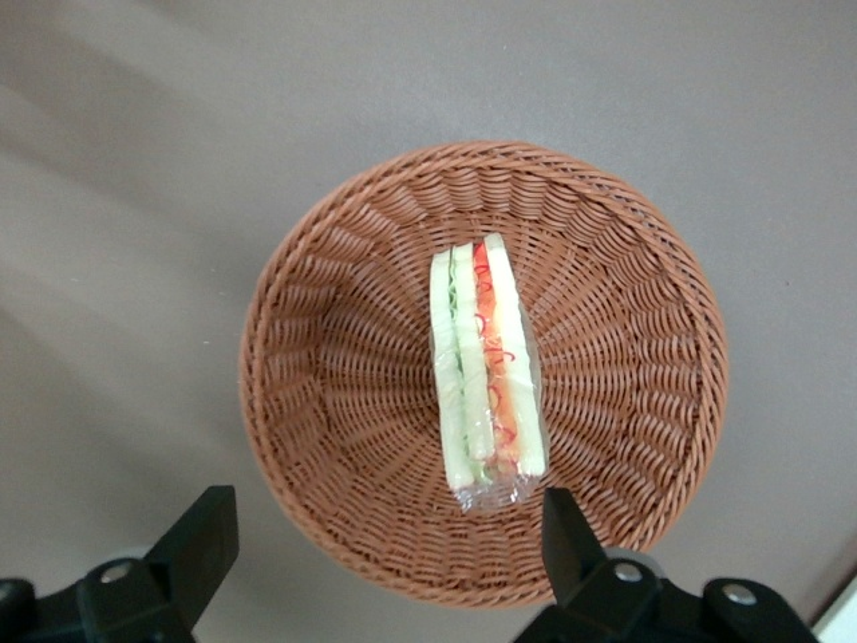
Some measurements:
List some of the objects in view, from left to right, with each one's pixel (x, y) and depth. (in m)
- brown wicker basket: [338, 391], 0.362 m
- wrapped sandwich: [493, 433], 0.245 m

